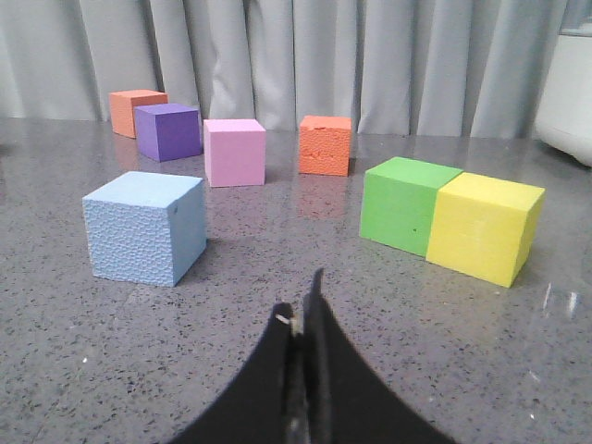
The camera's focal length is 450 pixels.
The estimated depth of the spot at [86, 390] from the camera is 22 cm.
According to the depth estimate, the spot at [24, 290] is 30 cm from the camera.
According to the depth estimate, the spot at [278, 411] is 7 cm from the camera.
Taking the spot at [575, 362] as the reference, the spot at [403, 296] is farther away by 6 cm.
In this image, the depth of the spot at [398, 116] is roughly 75 cm.
